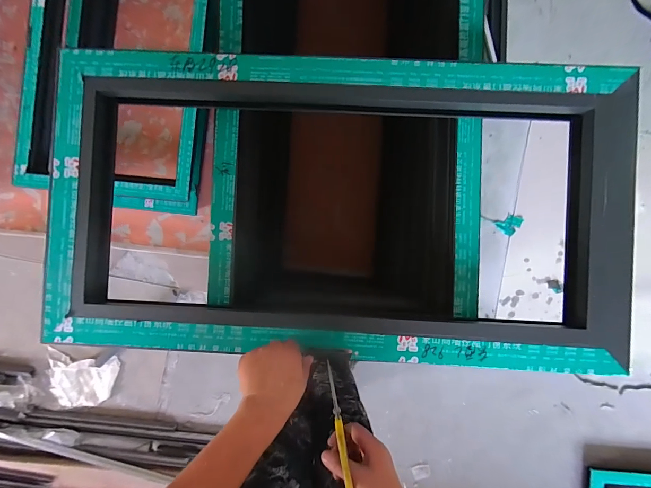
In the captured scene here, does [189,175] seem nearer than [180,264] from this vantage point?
Yes

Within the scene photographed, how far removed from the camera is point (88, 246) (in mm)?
531

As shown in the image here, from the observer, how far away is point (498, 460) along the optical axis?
123.0 cm

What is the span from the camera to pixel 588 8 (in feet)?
4.08

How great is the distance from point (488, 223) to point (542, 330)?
79.0 cm

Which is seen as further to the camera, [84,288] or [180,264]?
[180,264]

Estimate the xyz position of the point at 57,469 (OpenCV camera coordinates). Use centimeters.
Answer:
(-101.1, 85.2, 121.5)

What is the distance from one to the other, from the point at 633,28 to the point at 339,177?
1.28 m

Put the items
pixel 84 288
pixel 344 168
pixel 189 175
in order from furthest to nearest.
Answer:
pixel 344 168 > pixel 189 175 > pixel 84 288

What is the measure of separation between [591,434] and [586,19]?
1.60 m

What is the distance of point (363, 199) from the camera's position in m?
1.24

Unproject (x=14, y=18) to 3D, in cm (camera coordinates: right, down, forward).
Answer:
(-120.8, -87.7, 127.7)

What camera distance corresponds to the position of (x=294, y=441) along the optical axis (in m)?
0.65

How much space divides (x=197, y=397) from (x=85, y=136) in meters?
1.04

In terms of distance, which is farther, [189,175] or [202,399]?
[202,399]

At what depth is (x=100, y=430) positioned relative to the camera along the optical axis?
122.3cm

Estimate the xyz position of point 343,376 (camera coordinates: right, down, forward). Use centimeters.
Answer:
(5.8, 42.3, 101.2)

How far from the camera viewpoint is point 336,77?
0.51m

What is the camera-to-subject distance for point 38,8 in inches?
42.22

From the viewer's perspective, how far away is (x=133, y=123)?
1.25m

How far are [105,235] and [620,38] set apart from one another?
183.4cm

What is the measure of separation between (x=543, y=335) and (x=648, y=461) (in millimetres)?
1263

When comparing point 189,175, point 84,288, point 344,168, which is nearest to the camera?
point 84,288
